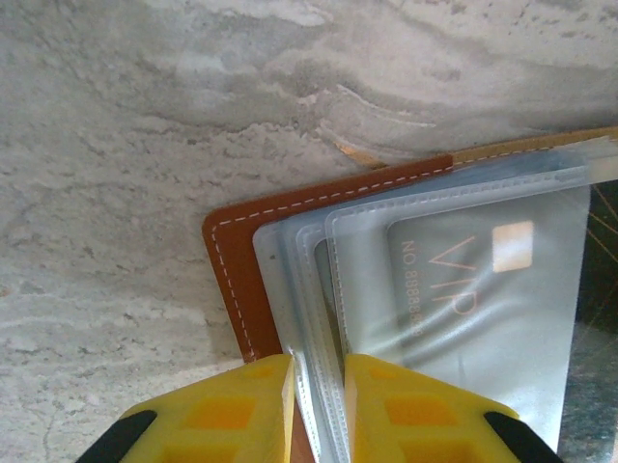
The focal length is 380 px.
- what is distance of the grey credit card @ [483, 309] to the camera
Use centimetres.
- Depth: 8.8 centimetres.
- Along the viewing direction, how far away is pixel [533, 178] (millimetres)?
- Pixel [533, 178] sits about 78 millimetres away.
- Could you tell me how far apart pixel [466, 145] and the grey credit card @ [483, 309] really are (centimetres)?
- Roughly 3.9 centimetres in a straight line.
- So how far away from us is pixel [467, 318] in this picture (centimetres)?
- Its depth is about 8.8 centimetres.
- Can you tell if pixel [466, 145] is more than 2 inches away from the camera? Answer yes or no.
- Yes
